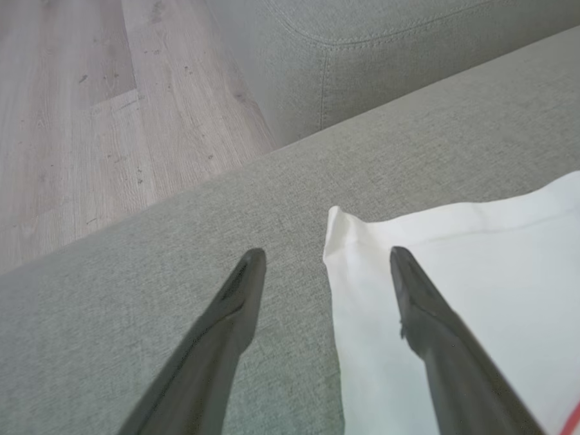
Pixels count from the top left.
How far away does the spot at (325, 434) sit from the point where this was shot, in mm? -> It's 114 mm away.
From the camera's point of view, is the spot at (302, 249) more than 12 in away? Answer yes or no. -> No.
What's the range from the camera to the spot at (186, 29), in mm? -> Estimated at 1020 mm.
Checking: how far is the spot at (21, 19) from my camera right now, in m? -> The spot at (21, 19) sits about 1.257 m away.
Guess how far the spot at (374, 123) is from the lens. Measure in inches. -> About 8.3 in.
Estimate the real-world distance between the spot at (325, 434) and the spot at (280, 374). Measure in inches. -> They're about 1.1 in apart.
